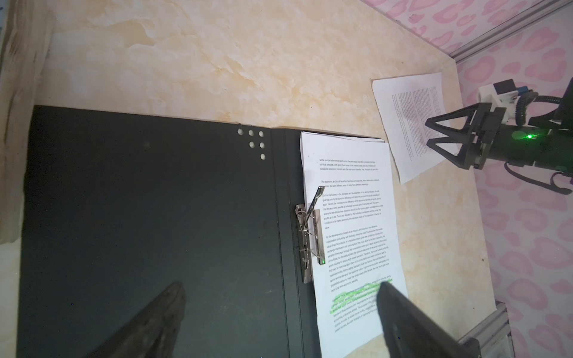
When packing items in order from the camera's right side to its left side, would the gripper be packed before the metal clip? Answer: No.
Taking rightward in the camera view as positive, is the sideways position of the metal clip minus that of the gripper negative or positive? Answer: Positive.
